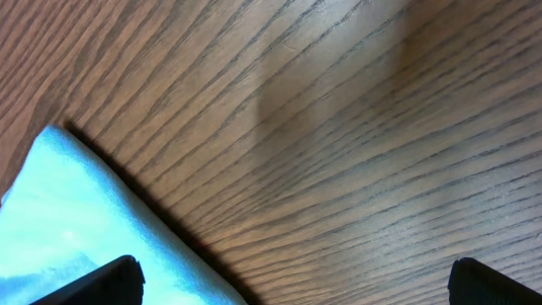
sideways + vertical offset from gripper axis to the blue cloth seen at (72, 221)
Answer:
Left 14.2 cm and down 5.3 cm
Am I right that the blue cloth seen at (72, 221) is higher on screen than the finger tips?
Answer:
Yes
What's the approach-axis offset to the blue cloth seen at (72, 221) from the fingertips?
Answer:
9.7 cm
